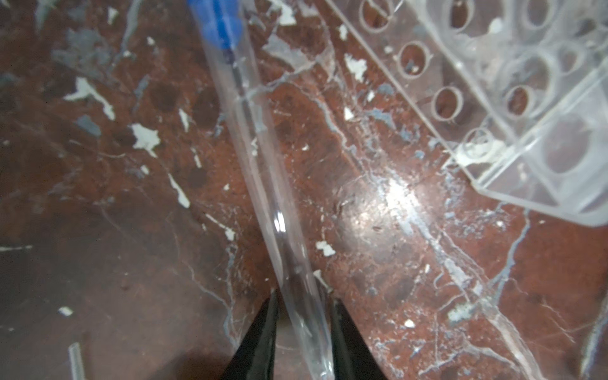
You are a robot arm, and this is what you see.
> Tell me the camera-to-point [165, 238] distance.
Depth: 8.9 cm.
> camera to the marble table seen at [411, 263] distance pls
Close to 9.5 cm.
